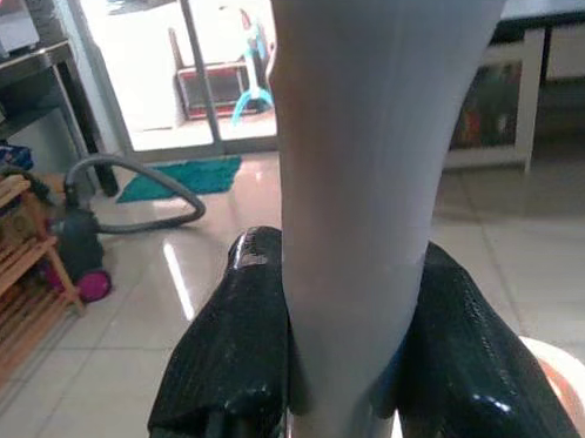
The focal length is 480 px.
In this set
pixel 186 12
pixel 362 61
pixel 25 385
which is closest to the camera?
pixel 362 61

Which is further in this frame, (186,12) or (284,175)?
(186,12)

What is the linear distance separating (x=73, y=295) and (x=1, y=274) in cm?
17.7

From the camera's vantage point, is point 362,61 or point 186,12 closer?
point 362,61

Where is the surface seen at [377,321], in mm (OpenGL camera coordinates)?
(11, -13, -62)

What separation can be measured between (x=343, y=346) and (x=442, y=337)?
0.013 metres

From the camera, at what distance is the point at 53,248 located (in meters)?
1.180

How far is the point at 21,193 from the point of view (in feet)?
3.706

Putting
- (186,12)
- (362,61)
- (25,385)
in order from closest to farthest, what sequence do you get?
(362,61)
(25,385)
(186,12)

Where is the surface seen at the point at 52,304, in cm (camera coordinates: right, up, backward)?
(-63.6, -22.7, -126.9)

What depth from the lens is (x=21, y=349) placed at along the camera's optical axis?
111.3cm

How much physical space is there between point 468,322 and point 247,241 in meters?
0.035

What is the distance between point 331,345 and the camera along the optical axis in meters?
0.064

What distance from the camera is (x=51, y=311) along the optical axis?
3.965ft

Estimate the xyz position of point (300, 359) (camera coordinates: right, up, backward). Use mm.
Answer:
(1, -20, -68)

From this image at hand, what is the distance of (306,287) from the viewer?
6.1 cm

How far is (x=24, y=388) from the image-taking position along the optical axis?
1091mm

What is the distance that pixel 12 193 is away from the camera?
42.24 inches

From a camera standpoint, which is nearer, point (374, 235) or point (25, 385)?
point (374, 235)

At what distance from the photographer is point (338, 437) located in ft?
0.248

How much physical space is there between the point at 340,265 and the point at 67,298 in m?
1.323

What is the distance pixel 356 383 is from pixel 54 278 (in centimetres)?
133.4

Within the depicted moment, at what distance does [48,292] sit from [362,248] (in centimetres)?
140.8
